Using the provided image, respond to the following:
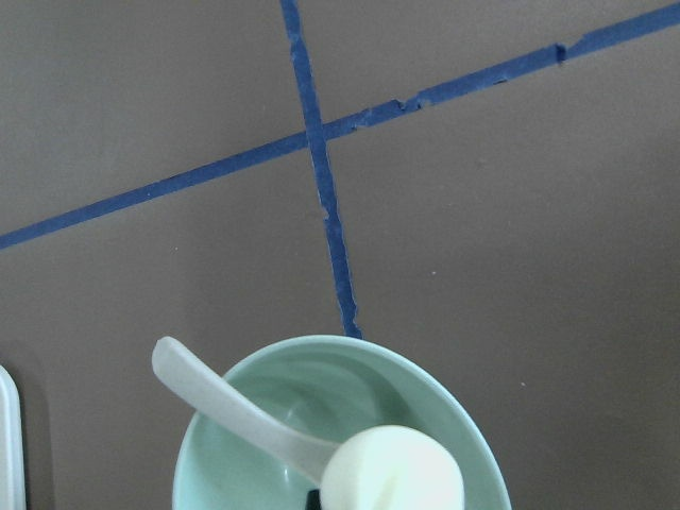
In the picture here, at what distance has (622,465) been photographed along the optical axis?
0.209 metres

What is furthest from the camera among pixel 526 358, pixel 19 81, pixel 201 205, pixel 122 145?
pixel 19 81

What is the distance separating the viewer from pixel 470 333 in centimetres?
23.5

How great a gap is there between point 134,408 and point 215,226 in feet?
0.393

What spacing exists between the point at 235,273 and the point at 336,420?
101mm

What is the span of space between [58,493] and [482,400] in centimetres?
26.6

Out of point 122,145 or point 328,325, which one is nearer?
point 328,325

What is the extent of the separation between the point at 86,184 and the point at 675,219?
335mm

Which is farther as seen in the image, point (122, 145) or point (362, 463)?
point (122, 145)

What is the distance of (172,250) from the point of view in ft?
0.973

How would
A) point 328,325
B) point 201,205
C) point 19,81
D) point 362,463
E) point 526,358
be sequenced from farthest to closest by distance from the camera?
point 19,81 → point 201,205 → point 328,325 → point 526,358 → point 362,463

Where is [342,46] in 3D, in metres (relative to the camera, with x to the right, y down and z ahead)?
(0.001, -0.116, 0.274)

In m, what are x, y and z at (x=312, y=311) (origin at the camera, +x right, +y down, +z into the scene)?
(-0.015, 0.031, 0.262)

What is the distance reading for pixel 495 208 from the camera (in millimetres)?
237

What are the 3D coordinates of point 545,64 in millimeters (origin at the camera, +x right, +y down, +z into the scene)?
(99, -92, 237)

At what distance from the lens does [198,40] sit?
30.8cm

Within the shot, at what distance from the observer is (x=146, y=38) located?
32.2 centimetres

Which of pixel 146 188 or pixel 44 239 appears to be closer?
pixel 146 188

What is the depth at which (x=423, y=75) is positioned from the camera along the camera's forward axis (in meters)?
0.257

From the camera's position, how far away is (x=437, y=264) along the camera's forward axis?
0.800 feet

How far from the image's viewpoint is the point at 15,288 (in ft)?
1.100

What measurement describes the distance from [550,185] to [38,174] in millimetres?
329

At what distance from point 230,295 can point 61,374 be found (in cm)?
13.2
